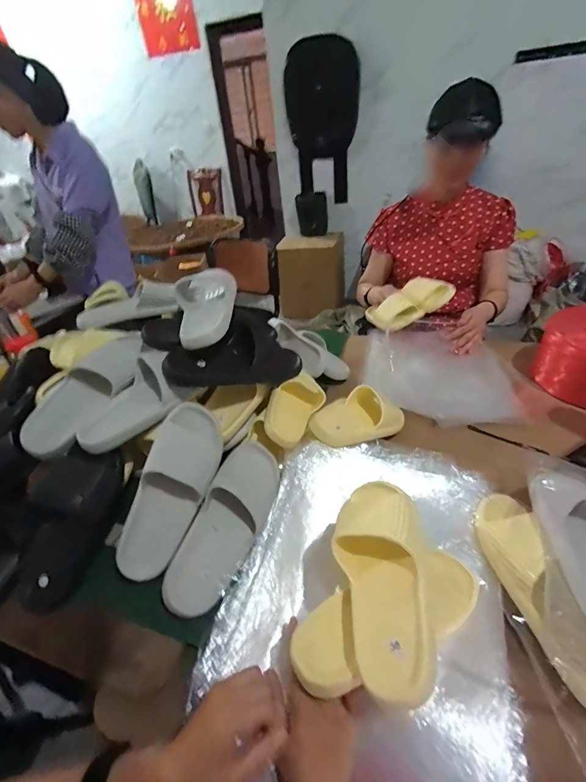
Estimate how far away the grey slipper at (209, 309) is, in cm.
71.4
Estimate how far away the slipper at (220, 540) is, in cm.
55.1
